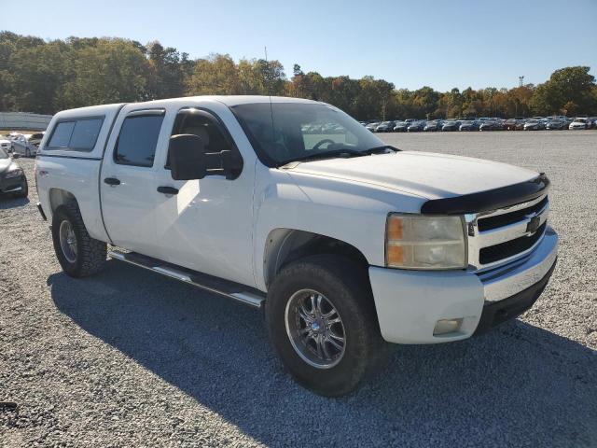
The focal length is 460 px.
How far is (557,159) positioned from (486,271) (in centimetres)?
1700

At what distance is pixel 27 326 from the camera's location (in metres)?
4.23

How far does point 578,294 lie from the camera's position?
4.39m

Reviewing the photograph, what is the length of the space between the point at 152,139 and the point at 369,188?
7.75 feet

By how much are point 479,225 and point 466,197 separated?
179mm

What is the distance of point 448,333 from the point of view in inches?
102

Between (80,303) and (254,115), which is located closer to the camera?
(254,115)

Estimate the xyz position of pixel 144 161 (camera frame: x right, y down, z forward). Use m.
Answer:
(-1.40, -0.56, 4.21)

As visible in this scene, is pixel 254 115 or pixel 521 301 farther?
pixel 254 115

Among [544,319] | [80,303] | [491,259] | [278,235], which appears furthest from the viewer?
[80,303]

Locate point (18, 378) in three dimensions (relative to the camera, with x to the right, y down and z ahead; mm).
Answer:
(-2022, 1114, 3350)

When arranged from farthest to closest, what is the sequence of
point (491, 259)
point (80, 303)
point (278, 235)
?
point (80, 303), point (278, 235), point (491, 259)

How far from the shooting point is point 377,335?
2730 millimetres

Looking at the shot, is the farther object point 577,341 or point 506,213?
point 577,341

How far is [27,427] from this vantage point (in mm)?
2795

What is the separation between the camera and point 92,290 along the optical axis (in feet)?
16.8

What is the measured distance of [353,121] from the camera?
14.8ft

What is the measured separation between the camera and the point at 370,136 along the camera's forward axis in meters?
4.37

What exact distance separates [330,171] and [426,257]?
33.9 inches

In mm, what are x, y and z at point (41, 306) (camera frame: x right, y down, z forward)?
(-2592, 833, 4684)

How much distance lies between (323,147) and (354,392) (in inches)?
73.7

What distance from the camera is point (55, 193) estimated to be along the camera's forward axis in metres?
5.68

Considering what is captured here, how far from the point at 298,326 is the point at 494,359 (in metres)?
1.48
